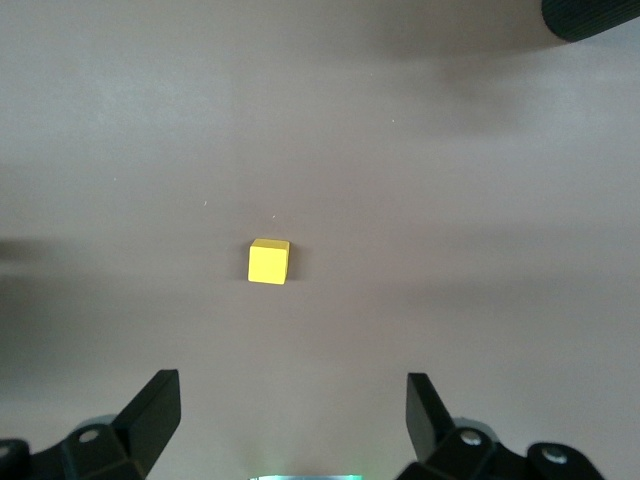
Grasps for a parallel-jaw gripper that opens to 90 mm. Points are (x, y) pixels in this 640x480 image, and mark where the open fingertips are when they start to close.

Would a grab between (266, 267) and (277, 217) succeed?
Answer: No

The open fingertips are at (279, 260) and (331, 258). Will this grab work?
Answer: No

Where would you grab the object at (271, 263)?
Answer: [[246, 256], [295, 260]]

